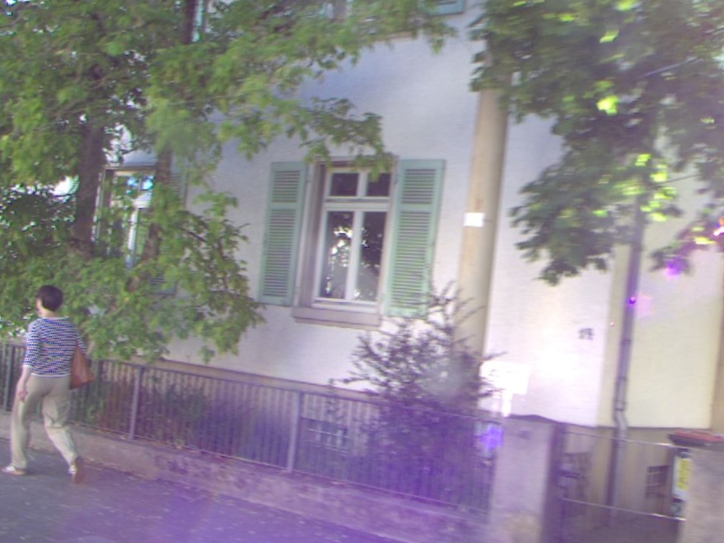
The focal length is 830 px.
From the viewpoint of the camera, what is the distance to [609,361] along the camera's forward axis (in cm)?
802

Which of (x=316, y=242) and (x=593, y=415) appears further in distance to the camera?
(x=316, y=242)

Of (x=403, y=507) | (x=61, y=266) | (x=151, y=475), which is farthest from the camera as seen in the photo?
(x=61, y=266)

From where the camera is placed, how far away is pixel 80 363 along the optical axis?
27.1ft

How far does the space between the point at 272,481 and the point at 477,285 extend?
251 centimetres

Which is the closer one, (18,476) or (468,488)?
(468,488)

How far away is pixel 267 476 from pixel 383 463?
1.17m

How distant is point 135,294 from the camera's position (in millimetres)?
9114

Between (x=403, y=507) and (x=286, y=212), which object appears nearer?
(x=403, y=507)

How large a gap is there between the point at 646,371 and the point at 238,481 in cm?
438

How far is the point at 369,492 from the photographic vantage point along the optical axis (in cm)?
730

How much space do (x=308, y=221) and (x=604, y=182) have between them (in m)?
6.09

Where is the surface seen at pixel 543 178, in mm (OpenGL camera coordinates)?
(1178, 589, -5400)

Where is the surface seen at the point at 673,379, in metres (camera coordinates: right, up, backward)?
(3.63, -1.18, -9.27)

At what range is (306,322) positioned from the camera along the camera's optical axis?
34.7 ft

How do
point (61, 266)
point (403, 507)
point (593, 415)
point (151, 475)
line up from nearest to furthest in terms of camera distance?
point (403, 507) < point (593, 415) < point (151, 475) < point (61, 266)

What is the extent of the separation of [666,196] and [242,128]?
3150 millimetres

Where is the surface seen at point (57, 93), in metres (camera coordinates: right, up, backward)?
(-2.63, 1.48, -8.48)

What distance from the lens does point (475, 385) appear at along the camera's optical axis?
6684 millimetres

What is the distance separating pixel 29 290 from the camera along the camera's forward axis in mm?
10147

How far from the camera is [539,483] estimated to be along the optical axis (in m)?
5.99

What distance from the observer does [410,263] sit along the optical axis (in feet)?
31.5

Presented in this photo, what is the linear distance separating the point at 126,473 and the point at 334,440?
2066 mm
